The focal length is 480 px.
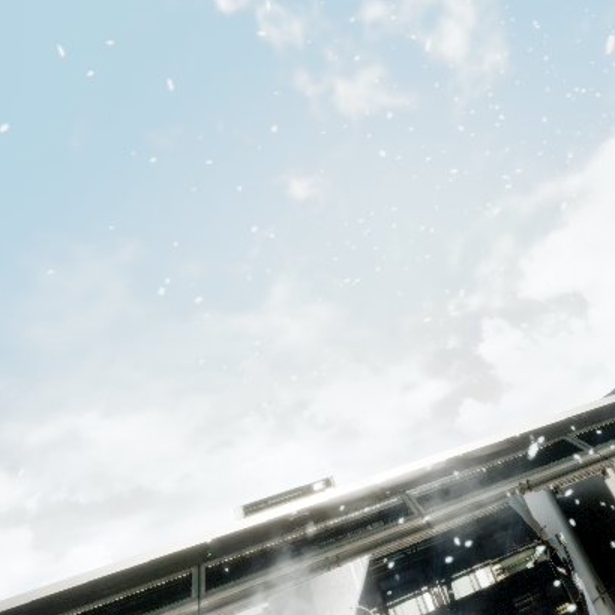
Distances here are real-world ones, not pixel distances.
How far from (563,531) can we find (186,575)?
608cm

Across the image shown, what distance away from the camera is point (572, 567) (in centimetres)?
600

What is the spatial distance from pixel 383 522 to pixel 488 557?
16.0ft

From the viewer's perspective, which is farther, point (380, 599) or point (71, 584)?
point (380, 599)

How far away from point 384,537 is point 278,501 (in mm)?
5912

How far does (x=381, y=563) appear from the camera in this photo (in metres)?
12.9

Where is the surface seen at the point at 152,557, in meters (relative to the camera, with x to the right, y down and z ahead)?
(-2.94, 4.92, 9.54)

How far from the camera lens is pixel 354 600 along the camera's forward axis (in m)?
5.91

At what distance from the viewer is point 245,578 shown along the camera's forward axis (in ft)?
23.5

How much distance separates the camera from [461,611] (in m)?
13.2

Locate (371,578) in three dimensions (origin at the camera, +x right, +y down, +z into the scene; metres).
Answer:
(1.85, 7.70, 12.92)

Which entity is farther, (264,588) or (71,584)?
(71,584)

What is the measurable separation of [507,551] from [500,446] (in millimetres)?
6262

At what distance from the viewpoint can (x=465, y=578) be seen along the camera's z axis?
1372 cm

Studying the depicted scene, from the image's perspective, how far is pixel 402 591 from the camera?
44.5 ft

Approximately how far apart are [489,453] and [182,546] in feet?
22.0

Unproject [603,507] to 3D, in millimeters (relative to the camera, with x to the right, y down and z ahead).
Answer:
(4937, 3361, 7161)

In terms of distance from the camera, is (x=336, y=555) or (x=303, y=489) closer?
(x=336, y=555)

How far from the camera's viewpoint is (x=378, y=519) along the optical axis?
466 inches

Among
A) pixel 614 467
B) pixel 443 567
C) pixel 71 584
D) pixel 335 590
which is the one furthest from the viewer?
pixel 443 567

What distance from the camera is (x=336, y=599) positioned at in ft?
19.6

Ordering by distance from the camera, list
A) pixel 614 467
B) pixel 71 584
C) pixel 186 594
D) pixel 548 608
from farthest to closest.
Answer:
pixel 548 608
pixel 186 594
pixel 71 584
pixel 614 467

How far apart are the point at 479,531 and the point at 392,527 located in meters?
7.84
